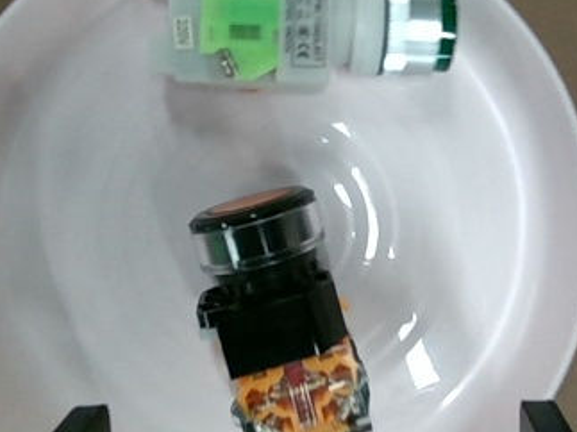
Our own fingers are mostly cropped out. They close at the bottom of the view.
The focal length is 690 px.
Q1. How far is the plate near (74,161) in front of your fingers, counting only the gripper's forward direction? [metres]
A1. 0.041 m

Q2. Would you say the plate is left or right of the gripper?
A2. left

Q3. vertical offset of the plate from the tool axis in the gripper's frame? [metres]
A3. 0.056 m up

